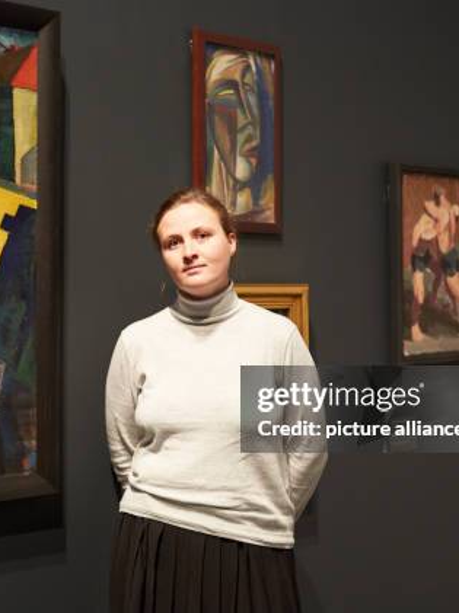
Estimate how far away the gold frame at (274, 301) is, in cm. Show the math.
Edge pixels: (235, 290), (309, 290)
Actual span ≈ 19.4 cm
Apparent span = 309 - 235 = 74 px
Focal length ≈ 830 px
Distance = focal length · actual span / apparent span = 830 · 19.4 / 74 = 217.6 cm
